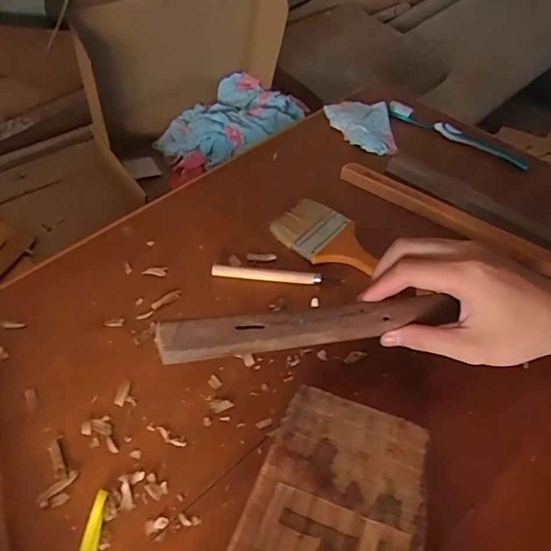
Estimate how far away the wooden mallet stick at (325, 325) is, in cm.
32.9
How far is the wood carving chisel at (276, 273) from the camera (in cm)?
45.0
